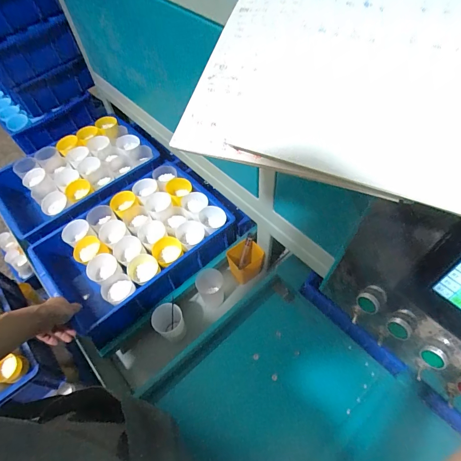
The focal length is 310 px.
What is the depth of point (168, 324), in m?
0.640
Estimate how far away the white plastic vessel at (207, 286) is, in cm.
74.5
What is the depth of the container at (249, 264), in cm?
76.4
